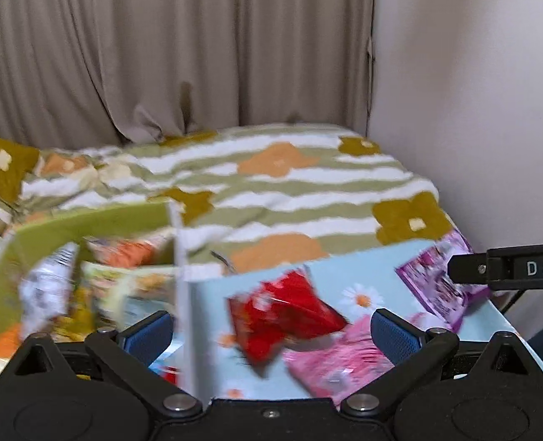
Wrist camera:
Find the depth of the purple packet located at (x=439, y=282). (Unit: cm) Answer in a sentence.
The range from the camera to the purple packet located at (x=439, y=282) is 37 cm.

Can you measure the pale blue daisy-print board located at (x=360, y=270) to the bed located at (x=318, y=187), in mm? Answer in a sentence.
The segment joining the pale blue daisy-print board located at (x=360, y=270) and the bed located at (x=318, y=187) has a length of 552 mm.

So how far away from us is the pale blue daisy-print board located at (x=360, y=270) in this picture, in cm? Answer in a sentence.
The camera sees the pale blue daisy-print board located at (x=360, y=270) at a depth of 45 cm.

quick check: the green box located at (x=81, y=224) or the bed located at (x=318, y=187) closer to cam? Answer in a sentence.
The nearer to the camera, of the green box located at (x=81, y=224) and the bed located at (x=318, y=187), is the green box.

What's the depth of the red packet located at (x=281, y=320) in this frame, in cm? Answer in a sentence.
The camera sees the red packet located at (x=281, y=320) at a depth of 31 cm.

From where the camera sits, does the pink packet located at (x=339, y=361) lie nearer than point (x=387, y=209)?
Yes

